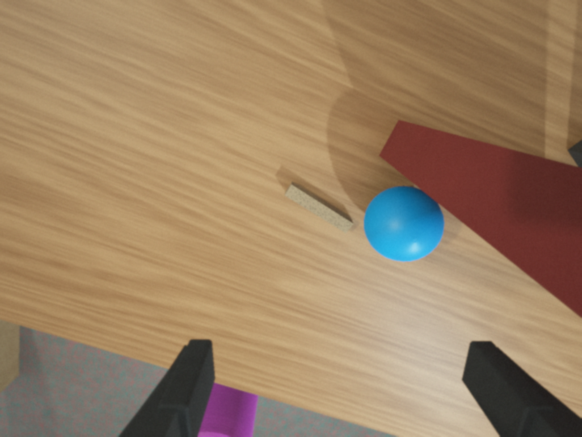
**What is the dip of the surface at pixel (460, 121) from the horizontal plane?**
0°

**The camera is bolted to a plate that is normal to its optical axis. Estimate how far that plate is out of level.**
23°

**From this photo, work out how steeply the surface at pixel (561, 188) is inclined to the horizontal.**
90°

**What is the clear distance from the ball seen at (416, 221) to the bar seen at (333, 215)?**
0.011 m

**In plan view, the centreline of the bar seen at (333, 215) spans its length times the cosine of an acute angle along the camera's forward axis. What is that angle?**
62°

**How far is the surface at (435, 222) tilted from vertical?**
50°

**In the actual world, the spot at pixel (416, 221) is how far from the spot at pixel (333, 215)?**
0.068 m

